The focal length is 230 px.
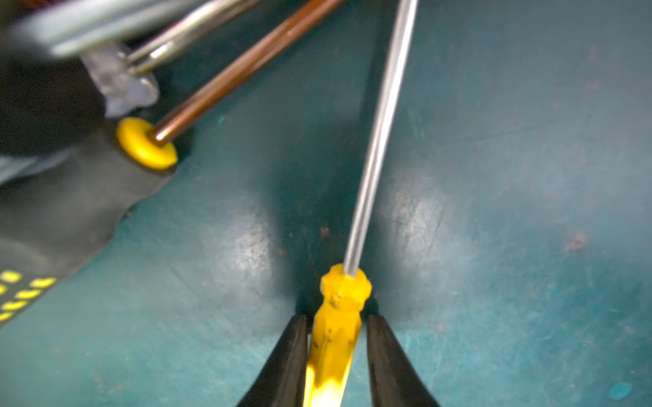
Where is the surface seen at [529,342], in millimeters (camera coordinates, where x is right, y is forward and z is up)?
(97, 109, -64)

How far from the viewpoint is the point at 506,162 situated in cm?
8.0

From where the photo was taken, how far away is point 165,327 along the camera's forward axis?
101mm

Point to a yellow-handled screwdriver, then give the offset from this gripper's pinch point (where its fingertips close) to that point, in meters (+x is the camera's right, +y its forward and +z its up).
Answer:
(343,292), offset (0.005, -0.016, 0.021)

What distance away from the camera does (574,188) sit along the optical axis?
8.4cm

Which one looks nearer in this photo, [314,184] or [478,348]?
[314,184]

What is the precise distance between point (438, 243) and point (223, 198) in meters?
0.08

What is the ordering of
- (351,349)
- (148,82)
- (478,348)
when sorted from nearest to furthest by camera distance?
(148,82) → (351,349) → (478,348)

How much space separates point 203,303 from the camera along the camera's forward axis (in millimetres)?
97

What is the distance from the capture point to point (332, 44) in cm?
6.7

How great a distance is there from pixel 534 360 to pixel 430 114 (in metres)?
0.13

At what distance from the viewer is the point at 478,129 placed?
76 millimetres

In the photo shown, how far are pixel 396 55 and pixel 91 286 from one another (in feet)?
0.46

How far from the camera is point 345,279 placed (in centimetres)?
8.0

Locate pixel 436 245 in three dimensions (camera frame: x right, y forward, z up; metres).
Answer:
(0.043, 0.091, -0.017)

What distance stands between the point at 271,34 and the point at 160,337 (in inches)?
4.87

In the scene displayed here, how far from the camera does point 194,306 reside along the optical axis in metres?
0.10

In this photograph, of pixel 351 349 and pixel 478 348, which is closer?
pixel 351 349
